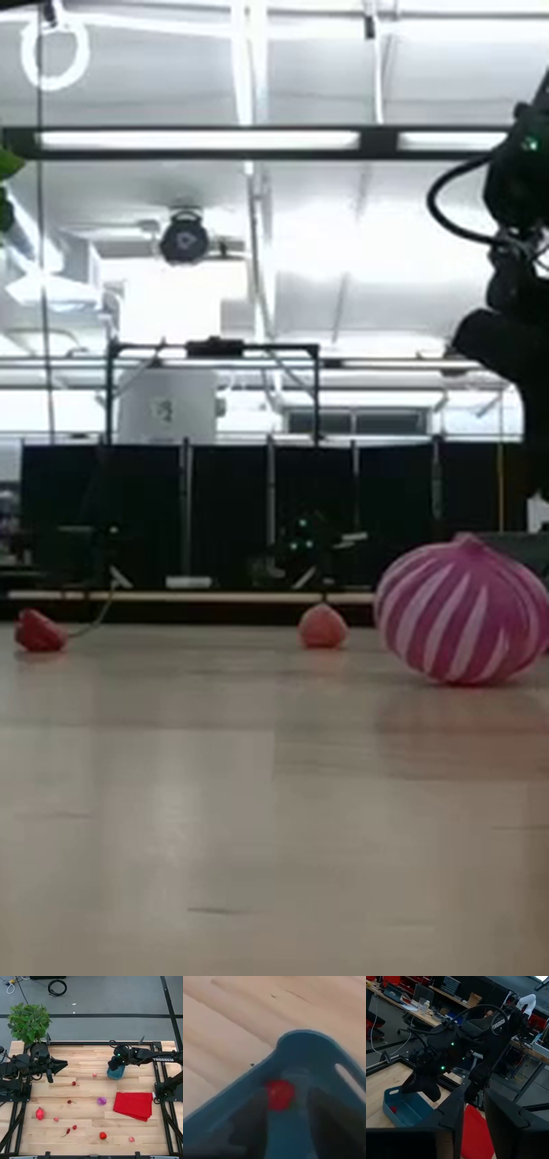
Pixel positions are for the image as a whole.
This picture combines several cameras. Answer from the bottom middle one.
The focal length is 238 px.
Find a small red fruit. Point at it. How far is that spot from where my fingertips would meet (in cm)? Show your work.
Where the fingertips would meet: at (291, 1095), depth: about 10.9 cm
Small red fruit: at (280, 1095), depth: about 17.9 cm
Forward = object depth - fingertip depth = 17.9 - 10.9 = 7.0 cm
Right of the fingertips: about -0.2 cm
Down from the fingertips: about 1.2 cm
Straight-line distance = sqrt(forward^2 + right^2 + down^2) = sqrt(7.0^2 + (-0.2)^2 + 1.2^2) = 7.1 cm
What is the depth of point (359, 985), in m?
0.217
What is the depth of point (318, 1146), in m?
0.089
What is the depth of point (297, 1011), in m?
0.215
